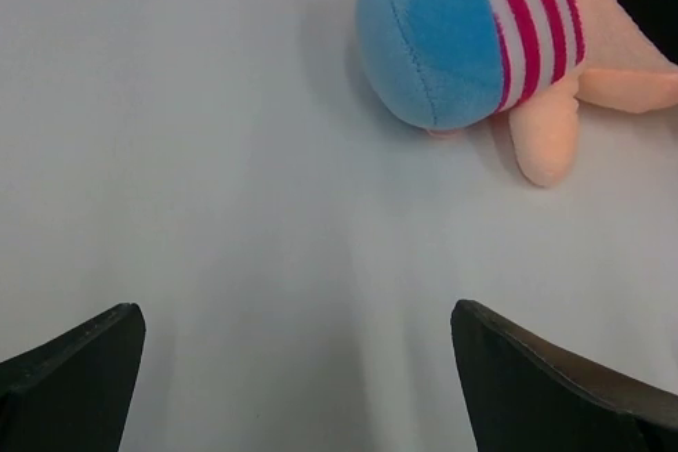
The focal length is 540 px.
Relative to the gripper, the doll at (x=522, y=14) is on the right.
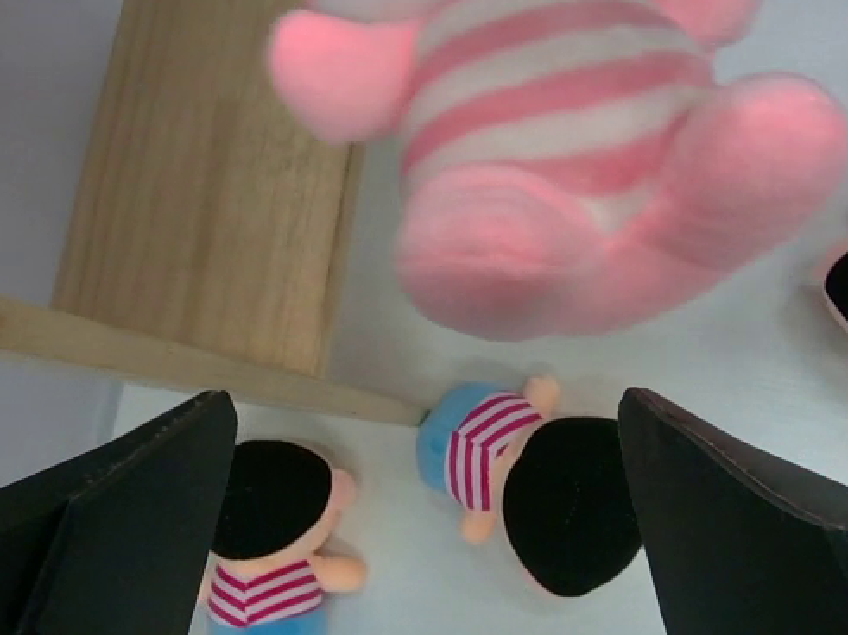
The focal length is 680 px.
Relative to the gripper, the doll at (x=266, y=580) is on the left.
